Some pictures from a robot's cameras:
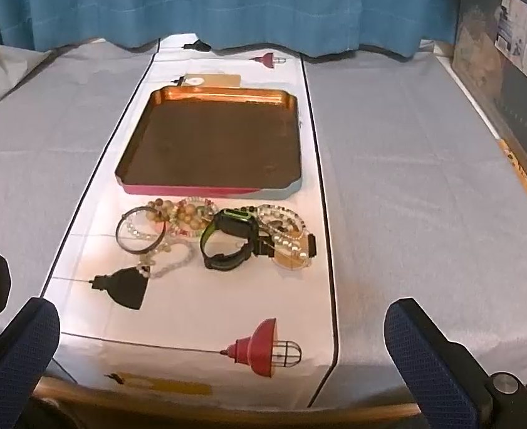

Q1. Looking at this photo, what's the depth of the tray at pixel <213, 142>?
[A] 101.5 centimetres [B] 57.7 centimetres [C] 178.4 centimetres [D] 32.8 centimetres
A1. B

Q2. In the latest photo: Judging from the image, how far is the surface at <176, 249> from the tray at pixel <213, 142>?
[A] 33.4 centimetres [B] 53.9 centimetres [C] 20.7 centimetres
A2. C

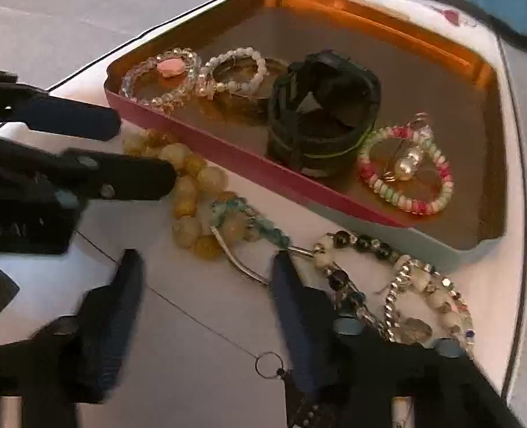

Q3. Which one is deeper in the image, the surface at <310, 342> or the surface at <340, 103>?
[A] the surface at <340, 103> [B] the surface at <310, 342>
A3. A

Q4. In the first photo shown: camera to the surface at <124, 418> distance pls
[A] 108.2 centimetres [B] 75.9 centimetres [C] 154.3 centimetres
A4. B

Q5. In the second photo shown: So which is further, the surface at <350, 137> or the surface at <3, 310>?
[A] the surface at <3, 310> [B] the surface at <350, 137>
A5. B

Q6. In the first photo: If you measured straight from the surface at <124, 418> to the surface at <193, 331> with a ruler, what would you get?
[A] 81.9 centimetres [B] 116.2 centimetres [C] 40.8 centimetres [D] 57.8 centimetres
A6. D

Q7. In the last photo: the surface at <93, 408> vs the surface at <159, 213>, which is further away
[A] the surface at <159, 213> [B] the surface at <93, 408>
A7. A

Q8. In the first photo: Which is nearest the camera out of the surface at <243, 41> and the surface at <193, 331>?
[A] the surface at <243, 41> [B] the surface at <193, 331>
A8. B

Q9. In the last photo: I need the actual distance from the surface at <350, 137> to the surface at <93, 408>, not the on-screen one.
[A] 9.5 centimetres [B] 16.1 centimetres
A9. B

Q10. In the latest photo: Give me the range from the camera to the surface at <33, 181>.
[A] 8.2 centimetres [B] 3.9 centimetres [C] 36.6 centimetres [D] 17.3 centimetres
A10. A

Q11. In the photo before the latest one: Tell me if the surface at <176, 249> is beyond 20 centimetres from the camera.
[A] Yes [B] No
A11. A

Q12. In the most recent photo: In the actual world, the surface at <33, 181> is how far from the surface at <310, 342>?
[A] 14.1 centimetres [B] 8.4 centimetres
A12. B

